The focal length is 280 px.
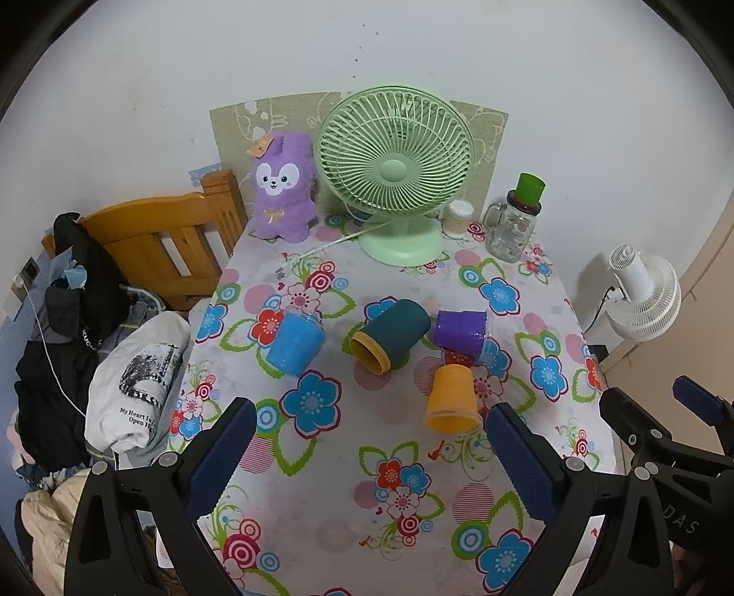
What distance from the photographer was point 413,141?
11.72 inches

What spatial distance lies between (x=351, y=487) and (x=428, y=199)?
40.7cm

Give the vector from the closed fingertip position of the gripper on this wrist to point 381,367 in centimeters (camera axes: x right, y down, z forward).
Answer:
(1.6, 2.9, 23.8)

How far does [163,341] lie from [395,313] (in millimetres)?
567

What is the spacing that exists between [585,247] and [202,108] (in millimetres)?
1090

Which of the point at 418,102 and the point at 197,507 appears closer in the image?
the point at 197,507

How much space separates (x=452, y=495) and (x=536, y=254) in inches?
22.06

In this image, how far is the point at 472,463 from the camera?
327 millimetres

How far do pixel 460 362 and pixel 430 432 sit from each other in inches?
4.75

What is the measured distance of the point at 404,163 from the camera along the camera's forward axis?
32.4 cm

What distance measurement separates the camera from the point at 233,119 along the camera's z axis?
42.5 cm

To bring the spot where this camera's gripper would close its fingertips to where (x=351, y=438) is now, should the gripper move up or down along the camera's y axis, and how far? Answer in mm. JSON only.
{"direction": "down", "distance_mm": 124}

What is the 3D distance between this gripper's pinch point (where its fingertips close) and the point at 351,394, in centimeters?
26.6

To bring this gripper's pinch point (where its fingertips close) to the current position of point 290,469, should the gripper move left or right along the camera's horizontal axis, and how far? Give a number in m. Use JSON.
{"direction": "left", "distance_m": 0.103}

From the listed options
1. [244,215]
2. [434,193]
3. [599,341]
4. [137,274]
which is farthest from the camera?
[599,341]

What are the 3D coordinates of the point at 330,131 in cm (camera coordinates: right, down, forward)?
(-5.1, -25.0, 31.2)

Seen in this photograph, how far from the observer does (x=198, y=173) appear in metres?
0.514

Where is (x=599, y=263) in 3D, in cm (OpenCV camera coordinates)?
(78.5, -19.1, 71.1)

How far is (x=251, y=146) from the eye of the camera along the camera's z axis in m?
0.482

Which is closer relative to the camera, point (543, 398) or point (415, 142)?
point (415, 142)

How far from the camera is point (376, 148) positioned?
310 millimetres

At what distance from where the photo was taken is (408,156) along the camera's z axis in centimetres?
31.5

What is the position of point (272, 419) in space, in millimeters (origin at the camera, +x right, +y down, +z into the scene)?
(-135, 139, 359)

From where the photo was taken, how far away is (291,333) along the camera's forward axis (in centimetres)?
37.1

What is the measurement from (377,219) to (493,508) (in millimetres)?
567

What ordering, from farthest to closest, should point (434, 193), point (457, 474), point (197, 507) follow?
point (434, 193)
point (457, 474)
point (197, 507)
